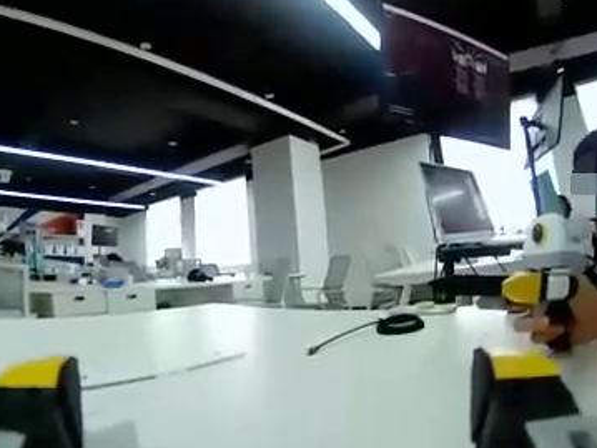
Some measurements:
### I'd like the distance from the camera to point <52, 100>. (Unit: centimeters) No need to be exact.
298 cm

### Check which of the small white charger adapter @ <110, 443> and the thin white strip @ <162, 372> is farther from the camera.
the thin white strip

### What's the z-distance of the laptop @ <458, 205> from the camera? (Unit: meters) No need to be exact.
0.97 m

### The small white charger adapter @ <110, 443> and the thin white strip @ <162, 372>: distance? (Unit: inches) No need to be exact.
10 in

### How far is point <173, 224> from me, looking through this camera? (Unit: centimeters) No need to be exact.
632 cm

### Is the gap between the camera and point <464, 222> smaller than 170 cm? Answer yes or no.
yes

